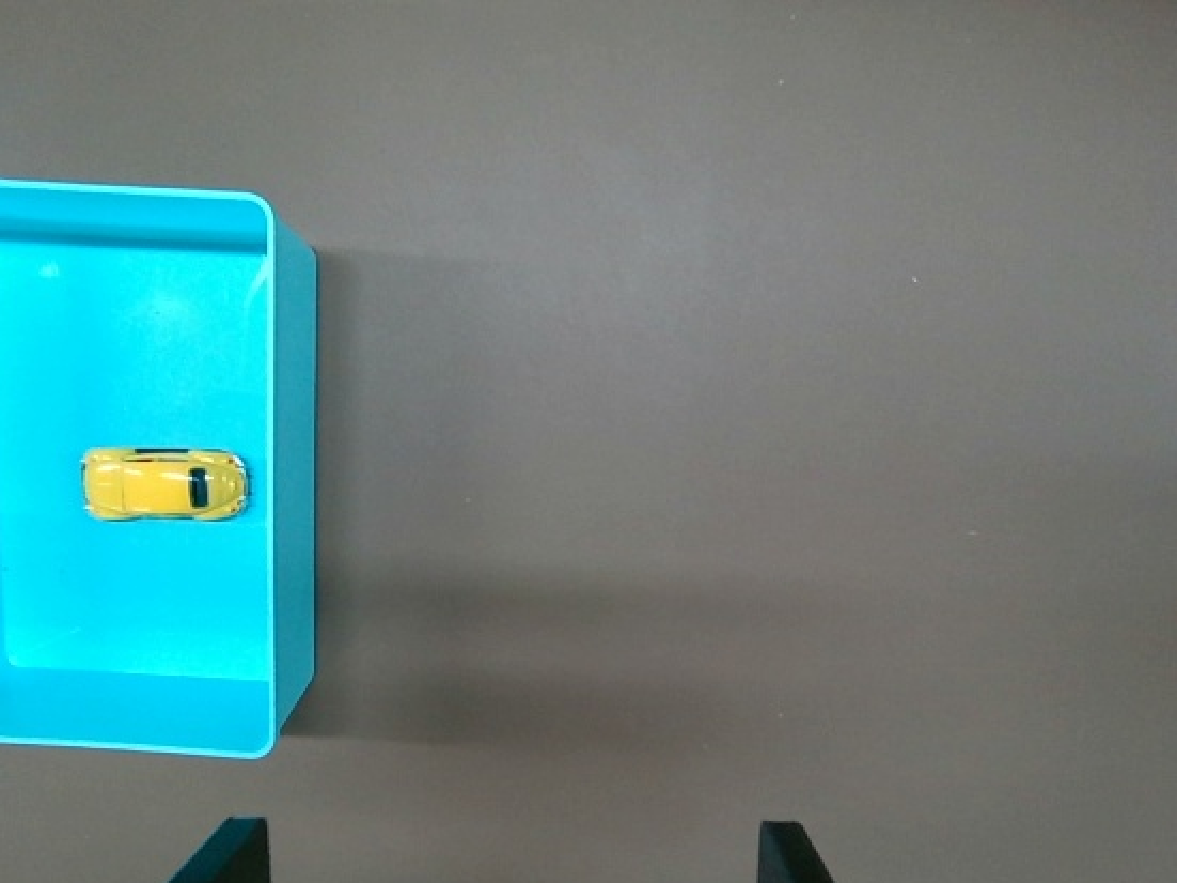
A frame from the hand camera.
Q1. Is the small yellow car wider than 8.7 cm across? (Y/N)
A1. N

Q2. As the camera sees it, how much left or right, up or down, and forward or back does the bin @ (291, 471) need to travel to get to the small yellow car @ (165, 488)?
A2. 9.1 cm to the left / 0.9 cm down / 2.8 cm forward

